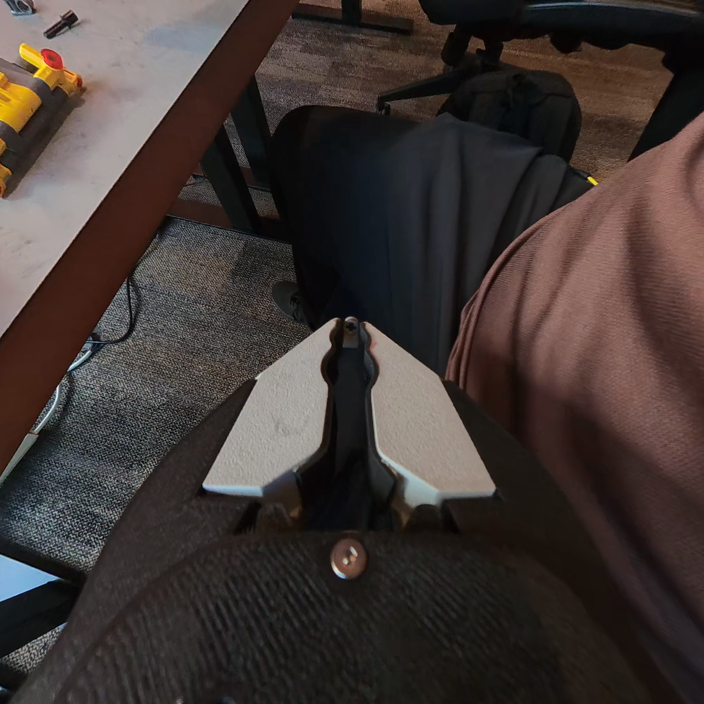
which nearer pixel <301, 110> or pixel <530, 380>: pixel <530, 380>
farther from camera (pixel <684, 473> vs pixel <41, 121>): pixel <41, 121>
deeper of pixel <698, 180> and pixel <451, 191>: pixel <451, 191>
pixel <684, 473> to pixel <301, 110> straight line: 41.1 centimetres
